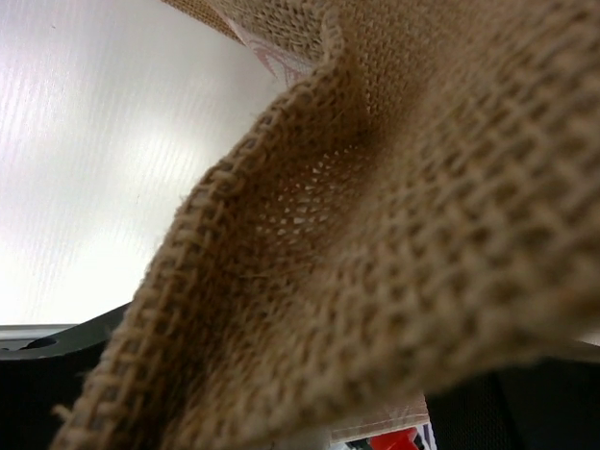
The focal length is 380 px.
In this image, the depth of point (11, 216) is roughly 23.2 cm.
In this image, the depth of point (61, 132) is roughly 21.5 cm.
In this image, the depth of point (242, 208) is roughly 7.3 cm.
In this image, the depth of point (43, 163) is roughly 22.2 cm.
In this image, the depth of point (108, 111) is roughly 21.9 cm.
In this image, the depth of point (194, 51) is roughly 22.0 cm.
